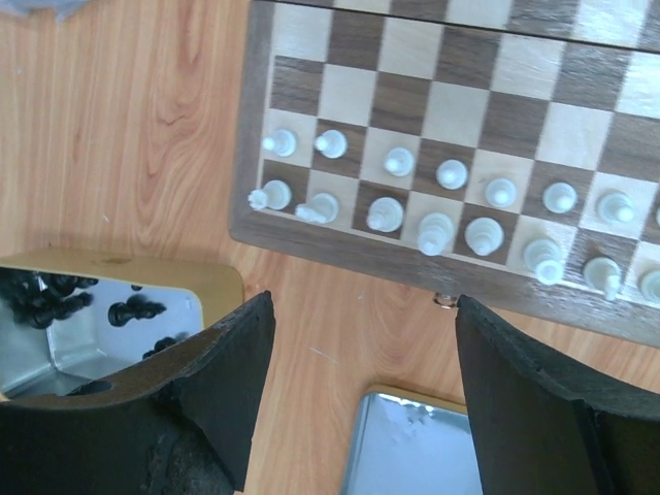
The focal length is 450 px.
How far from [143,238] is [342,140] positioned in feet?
0.61

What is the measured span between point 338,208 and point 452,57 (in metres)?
0.10

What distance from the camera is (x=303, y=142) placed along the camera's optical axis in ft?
0.87

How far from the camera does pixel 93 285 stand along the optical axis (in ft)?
1.22

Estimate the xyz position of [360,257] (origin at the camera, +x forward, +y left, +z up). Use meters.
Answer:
(0.270, -0.019, -0.006)

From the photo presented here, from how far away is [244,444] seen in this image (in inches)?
4.49

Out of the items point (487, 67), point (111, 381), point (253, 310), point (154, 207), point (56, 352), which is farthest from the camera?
point (56, 352)

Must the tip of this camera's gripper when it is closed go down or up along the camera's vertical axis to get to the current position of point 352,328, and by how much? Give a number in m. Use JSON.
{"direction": "down", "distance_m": 0.038}

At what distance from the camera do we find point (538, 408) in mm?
75

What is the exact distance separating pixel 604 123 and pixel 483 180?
65mm

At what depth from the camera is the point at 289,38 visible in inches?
10.03

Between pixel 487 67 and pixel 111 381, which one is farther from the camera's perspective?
pixel 487 67

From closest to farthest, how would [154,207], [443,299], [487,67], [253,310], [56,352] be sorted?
[253,310]
[487,67]
[443,299]
[154,207]
[56,352]

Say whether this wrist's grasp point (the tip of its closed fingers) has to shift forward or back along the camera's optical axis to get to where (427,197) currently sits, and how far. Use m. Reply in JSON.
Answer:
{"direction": "forward", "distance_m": 0.100}

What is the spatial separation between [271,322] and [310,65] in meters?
0.17

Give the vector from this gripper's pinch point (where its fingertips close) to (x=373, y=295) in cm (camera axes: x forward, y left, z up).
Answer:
(15.1, -1.8, -1.4)

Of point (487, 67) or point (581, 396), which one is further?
point (487, 67)

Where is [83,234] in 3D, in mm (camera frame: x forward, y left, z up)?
(372, 196, 10)

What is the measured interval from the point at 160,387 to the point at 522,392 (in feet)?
0.22

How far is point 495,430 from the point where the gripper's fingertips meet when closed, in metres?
0.06

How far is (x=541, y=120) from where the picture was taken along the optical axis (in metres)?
0.22

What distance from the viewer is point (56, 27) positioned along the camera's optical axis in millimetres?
337

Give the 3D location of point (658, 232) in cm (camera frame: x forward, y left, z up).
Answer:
(21.2, -16.7, 0.8)

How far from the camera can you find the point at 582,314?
233mm

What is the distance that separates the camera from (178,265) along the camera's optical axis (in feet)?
1.09

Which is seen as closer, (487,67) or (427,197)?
(487,67)

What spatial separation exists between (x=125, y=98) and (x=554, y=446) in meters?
0.35
